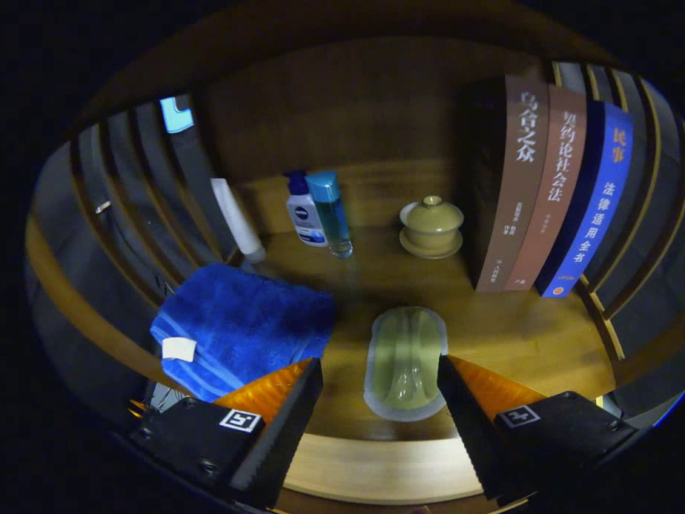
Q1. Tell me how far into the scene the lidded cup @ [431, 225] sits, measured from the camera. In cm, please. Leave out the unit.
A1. 27.3

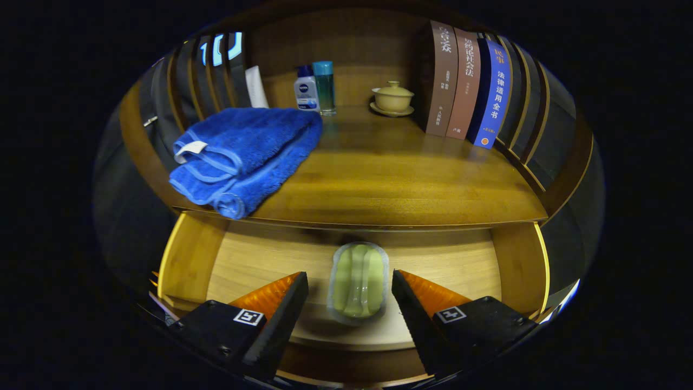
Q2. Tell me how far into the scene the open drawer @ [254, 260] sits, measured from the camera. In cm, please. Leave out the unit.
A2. 23.9

